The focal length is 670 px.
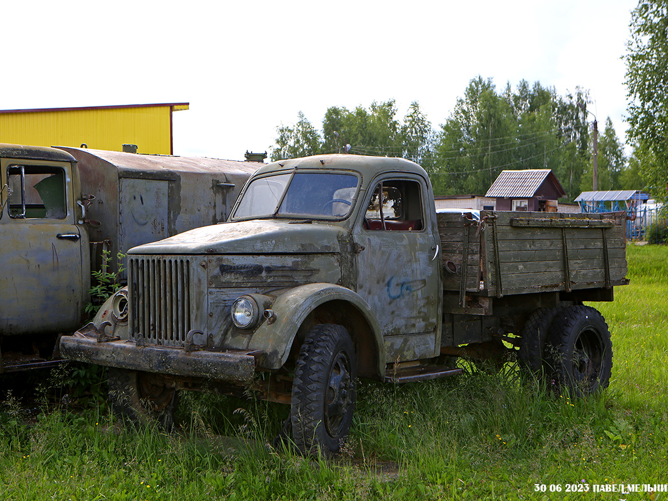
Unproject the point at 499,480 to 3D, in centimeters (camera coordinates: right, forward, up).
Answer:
(106, 425, -146)

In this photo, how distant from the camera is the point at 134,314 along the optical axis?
14.7 feet

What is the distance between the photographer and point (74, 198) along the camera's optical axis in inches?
233

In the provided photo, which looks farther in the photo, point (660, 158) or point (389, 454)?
point (660, 158)

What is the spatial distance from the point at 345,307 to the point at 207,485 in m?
1.51

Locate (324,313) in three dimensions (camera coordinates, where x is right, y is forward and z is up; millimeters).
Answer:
(-66, 4739, -446)

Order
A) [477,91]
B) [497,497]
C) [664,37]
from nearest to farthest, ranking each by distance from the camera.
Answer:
[497,497]
[664,37]
[477,91]

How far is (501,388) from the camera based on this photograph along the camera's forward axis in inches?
228

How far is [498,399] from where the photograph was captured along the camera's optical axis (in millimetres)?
5542

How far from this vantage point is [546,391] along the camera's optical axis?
6021mm

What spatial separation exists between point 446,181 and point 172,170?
148 feet

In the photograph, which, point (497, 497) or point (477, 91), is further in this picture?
point (477, 91)

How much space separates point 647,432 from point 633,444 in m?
0.37

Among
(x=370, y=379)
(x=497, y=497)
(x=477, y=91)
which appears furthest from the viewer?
(x=477, y=91)

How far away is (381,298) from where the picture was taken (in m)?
5.13

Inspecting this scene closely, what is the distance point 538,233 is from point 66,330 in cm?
423

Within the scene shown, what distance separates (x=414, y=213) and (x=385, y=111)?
52.0 metres

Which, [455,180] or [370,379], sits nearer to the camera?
[370,379]

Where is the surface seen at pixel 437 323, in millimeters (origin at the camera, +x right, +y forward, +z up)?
(862, 5571, -608)

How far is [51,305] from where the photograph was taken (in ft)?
18.6

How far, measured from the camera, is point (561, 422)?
5.35 m

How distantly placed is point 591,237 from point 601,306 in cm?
572

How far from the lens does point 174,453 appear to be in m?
4.36
